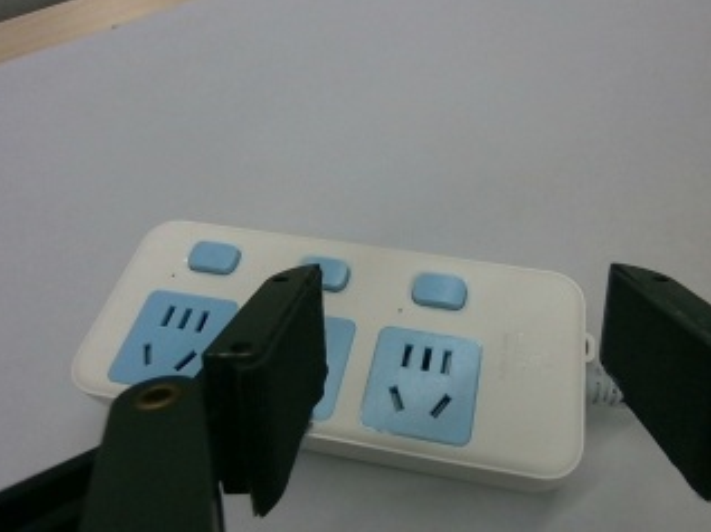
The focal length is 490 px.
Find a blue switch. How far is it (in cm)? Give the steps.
Position in the image: (439, 289)
Edge pixels: (412, 291), (466, 291)
Size in the image = 466 − 412 = 54 px
Physical size ≈ 1.8 cm
Distance = focal length × physical size ÷ size in the image = 490 × 1.8 ÷ 54 = 16.3 cm
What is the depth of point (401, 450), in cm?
14.3
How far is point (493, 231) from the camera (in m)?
0.22
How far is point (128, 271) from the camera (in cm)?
17.8
